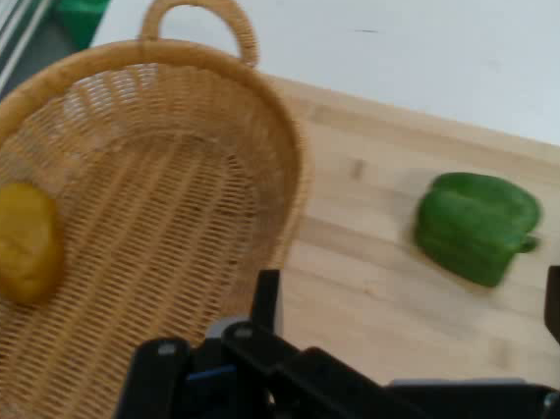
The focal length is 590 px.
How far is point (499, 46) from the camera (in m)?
0.59
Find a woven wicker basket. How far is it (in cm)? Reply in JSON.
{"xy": [167, 151], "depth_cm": 52.6}
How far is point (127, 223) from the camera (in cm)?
49.0
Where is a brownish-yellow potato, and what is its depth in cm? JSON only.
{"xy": [23, 236], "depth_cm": 42.8}
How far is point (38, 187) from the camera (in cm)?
49.9
